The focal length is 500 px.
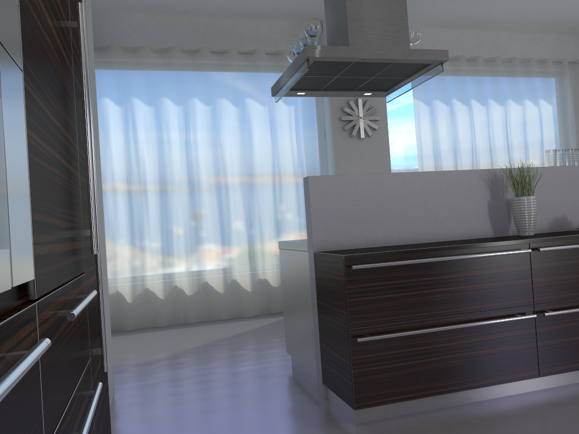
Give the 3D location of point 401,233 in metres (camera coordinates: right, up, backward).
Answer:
(0.69, -0.10, -3.08)

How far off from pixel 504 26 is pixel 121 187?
538 centimetres

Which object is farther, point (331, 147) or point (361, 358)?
point (331, 147)

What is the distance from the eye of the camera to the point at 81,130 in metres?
1.92

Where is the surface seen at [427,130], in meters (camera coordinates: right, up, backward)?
(1.78, 1.11, -6.48)

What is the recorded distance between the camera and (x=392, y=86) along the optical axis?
387 cm

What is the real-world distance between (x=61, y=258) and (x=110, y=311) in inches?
173

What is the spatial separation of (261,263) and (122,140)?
6.76 feet

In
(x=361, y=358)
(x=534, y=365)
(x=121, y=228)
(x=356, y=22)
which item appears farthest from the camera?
(x=121, y=228)

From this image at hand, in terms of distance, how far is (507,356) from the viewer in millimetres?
2704

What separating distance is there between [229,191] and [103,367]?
4069 mm

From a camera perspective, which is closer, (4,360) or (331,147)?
(4,360)

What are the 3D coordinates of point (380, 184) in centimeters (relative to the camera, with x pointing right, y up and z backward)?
(56, 20, -306)

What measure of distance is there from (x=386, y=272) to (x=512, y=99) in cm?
541

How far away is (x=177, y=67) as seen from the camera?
5627 mm

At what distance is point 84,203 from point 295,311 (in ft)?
6.04

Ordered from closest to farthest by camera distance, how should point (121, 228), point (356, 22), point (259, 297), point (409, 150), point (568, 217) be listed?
point (356, 22) < point (568, 217) < point (121, 228) < point (259, 297) < point (409, 150)

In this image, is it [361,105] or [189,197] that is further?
[361,105]

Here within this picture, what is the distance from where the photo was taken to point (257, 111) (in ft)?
19.4

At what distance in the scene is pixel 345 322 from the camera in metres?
2.51

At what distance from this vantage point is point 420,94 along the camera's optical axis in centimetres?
650

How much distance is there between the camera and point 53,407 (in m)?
1.10

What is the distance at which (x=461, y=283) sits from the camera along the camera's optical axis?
8.68 feet
